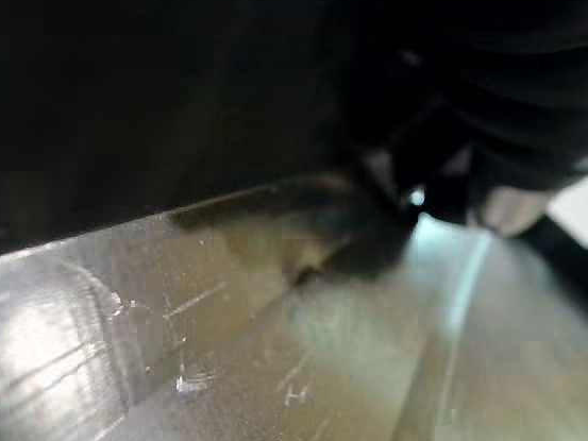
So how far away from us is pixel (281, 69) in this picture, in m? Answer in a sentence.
Pixel (281, 69) is at a depth of 0.065m.
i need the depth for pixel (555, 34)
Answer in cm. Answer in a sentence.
Looking through the camera, pixel (555, 34) is about 4.6cm away.
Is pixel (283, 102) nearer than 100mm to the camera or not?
Yes.
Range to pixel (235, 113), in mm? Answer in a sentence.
The distance between the lens and pixel (235, 113) is 63mm.
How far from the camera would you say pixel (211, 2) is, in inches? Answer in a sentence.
Seen from the camera, pixel (211, 2) lies at a depth of 1.9in.
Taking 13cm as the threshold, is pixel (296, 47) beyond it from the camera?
No.
